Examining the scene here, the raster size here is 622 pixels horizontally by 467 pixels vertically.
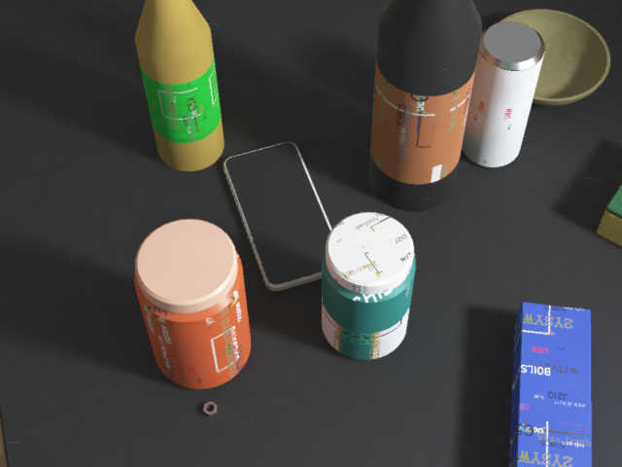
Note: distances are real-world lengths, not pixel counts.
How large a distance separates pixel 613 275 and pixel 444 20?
276 millimetres

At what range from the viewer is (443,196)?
2.972 ft

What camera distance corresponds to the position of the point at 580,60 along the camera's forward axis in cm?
99.4

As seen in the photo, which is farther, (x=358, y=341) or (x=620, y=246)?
(x=620, y=246)

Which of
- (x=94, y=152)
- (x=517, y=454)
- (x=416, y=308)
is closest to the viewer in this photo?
(x=517, y=454)

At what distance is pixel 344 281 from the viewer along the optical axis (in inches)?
29.26

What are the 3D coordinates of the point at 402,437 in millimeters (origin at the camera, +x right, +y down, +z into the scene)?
(69, 153, 796)

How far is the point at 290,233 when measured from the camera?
0.89 m

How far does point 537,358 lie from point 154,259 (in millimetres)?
294

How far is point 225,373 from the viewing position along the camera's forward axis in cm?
80.4

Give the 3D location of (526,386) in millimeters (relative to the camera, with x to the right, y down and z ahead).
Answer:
(158, 112, 776)

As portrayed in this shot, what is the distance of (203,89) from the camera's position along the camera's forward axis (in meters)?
0.86

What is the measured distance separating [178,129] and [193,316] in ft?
0.72

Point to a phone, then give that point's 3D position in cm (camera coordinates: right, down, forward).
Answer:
[280,213], at (-2.6, -1.7, 89.9)

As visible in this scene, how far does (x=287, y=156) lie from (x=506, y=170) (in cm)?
19.4

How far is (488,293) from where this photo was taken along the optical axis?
2.835 feet

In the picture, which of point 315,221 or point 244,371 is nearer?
point 244,371

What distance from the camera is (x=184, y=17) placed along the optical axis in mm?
802
